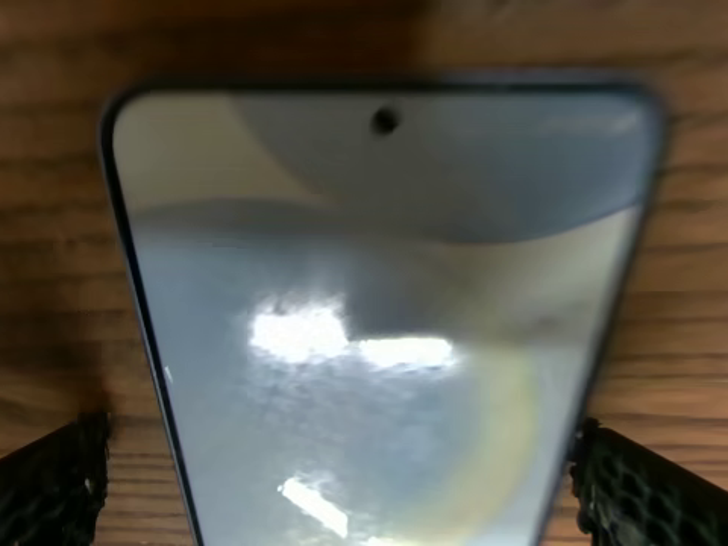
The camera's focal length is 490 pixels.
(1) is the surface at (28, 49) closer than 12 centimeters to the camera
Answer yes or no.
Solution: yes
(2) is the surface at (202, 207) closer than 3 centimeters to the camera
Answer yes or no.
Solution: no
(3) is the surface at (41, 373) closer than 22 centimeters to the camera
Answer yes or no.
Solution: yes
